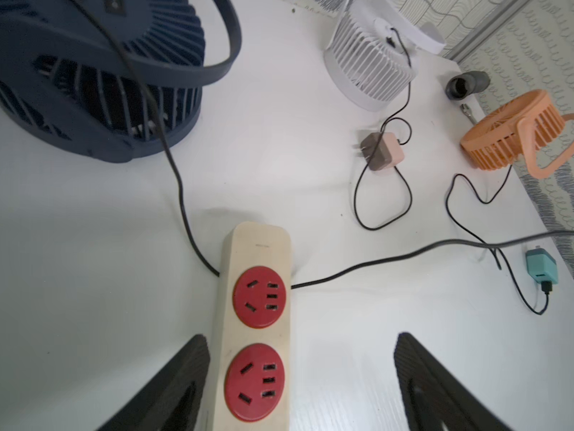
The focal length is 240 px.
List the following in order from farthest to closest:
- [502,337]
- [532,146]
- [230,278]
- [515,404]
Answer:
1. [532,146]
2. [502,337]
3. [515,404]
4. [230,278]

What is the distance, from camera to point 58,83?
12.5cm

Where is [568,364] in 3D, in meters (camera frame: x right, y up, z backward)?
(0.427, -0.211, -0.342)

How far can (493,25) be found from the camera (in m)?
0.511

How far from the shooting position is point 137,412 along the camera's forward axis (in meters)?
0.064

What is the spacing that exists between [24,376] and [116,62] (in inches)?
5.89

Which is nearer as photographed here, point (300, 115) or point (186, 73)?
point (186, 73)

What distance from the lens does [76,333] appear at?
142 millimetres

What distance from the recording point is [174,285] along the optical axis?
168 millimetres

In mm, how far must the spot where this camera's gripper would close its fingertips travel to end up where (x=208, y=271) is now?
104

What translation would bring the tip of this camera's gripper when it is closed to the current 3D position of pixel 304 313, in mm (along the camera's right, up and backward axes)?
(8, -26, -102)

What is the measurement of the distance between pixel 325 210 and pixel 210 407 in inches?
6.59

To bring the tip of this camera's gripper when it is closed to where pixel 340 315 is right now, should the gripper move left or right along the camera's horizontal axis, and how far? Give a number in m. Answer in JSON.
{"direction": "right", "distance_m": 0.041}

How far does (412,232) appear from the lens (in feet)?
0.943

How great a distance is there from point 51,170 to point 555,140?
785 mm

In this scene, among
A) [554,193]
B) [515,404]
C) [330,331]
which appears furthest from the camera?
[554,193]

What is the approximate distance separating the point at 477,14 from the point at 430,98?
10.04 inches

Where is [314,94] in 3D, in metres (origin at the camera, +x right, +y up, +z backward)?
(0.035, 0.140, -0.294)

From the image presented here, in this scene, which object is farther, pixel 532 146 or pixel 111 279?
pixel 532 146

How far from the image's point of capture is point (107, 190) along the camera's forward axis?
170 mm

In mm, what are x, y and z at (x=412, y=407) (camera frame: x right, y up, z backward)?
(43, -62, -82)

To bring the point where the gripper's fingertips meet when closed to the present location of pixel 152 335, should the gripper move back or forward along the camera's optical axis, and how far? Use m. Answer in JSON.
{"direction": "forward", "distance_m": 0.059}

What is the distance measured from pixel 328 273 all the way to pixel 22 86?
8.50 inches

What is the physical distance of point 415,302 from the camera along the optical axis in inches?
9.93

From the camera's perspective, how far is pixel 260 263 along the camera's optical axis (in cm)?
16.4

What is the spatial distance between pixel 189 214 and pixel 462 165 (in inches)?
17.79

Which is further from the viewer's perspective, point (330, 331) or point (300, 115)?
point (300, 115)
